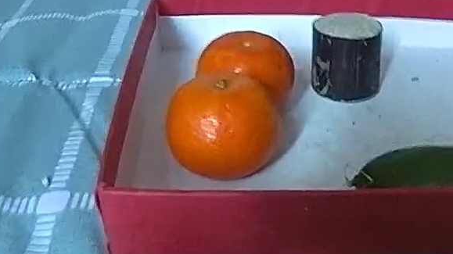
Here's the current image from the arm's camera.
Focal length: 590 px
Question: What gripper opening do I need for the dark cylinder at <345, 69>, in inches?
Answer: 1.3in

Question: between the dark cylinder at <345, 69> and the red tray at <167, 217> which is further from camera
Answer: the dark cylinder

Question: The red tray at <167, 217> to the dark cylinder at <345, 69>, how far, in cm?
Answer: 13.1cm

